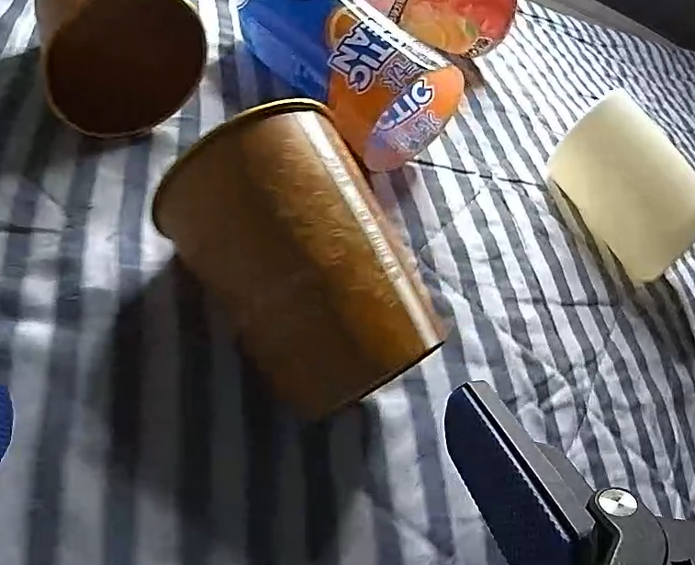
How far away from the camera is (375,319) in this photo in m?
0.156

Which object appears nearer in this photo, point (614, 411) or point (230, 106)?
point (614, 411)

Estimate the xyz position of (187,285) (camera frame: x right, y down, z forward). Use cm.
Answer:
(-5.8, 0.1, 20.1)

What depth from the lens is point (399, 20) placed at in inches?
14.17

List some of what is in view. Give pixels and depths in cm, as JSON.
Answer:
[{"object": "orange bottle", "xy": [448, 1], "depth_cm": 35.2}, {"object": "blue-orange Fanta bottle", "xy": [356, 51], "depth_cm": 25.0}, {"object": "white roll", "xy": [632, 189], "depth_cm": 29.3}, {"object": "orange-brown paper cup", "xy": [301, 254], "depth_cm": 15.6}]

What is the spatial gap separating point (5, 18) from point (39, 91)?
0.078 meters

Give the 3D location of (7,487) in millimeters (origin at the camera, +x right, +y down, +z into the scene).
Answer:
(-93, 62, 134)

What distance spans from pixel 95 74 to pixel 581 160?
0.879ft

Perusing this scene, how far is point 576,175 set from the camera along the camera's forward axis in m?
0.317

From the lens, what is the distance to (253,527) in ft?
0.523

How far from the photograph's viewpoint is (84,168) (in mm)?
215

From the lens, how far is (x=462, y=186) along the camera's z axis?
1.012ft

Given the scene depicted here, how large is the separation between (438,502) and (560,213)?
0.678ft

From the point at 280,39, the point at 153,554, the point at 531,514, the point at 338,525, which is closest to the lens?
the point at 531,514

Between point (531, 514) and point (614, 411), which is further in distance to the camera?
point (614, 411)

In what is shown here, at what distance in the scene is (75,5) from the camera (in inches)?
7.14

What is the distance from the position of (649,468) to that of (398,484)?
14.1 centimetres

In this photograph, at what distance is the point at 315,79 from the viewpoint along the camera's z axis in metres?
0.267
